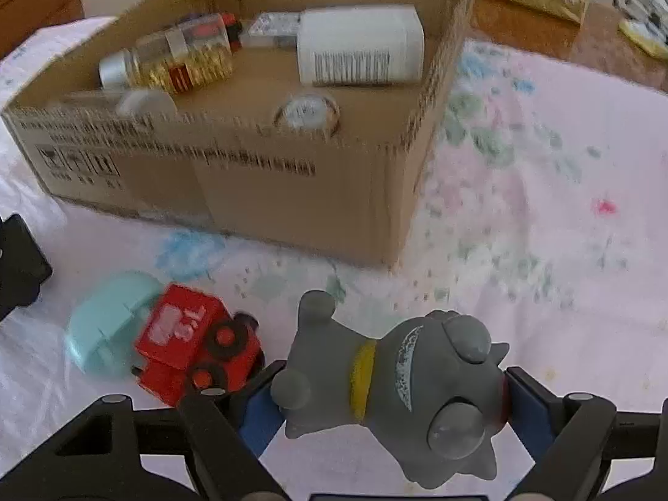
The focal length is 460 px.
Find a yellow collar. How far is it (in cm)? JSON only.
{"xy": [360, 372], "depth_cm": 12.3}
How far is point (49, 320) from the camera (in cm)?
19.4
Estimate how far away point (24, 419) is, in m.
0.162
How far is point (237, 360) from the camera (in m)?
0.170
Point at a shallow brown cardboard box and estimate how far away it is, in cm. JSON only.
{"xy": [215, 165], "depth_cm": 18.6}
